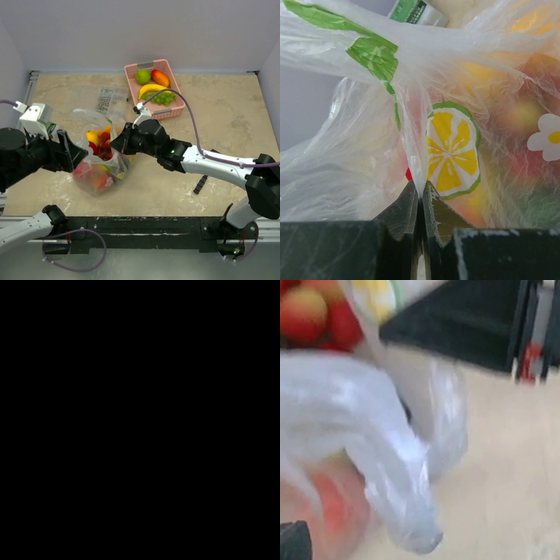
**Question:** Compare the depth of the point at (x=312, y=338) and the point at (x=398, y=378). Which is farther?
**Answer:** point at (x=312, y=338)

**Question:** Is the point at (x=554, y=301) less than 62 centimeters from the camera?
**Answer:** yes

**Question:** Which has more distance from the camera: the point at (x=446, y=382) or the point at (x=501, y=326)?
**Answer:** point at (x=446, y=382)

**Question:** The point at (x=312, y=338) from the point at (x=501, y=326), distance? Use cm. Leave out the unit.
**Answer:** 18.2

